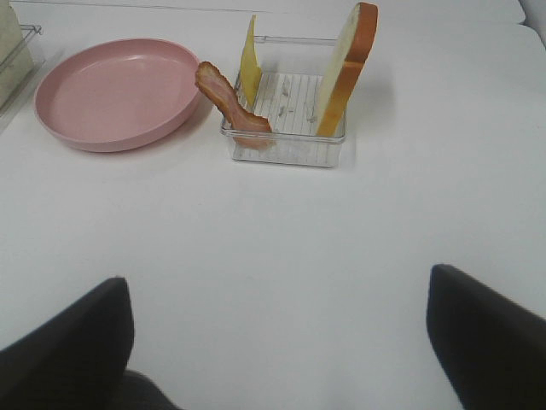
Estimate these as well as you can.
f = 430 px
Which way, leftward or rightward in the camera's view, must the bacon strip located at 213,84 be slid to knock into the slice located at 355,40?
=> rightward
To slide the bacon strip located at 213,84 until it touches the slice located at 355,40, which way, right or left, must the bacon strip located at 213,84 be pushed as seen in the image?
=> right
